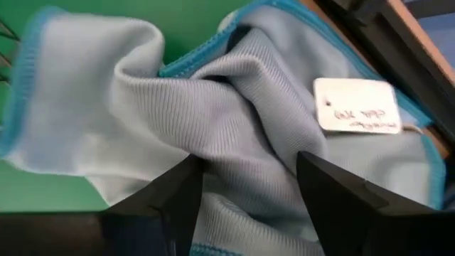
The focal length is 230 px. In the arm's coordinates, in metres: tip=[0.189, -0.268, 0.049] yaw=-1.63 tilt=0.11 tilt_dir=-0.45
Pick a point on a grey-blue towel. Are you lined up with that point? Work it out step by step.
Grey-blue towel: at (234, 107)
Going straight down, the gripper lands at: (249, 167)
Offset right in the image ≈ -0.007 m
Offset up in the image ≈ 0.029 m
Image right, in the arm's axes = (cos(yaw), sin(yaw)) = (cos(-1.63), sin(-1.63)) = (-0.059, -0.998)
Image up, in the arm's axes = (-sin(yaw), cos(yaw)) = (0.998, -0.059)
Move = offset right · image right + offset up · image up = -0.007 · (-0.059, -0.998) + 0.029 · (0.998, -0.059) = (0.029, 0.005) m
Goal = tip + move = (0.189, -0.268) + (0.029, 0.005) = (0.218, -0.263) m
Distance to move = √(0.029² + 0.005²) = 0.029 m
Lined up (within 0.02 m)? 0.029 ≥ 0.02, so no
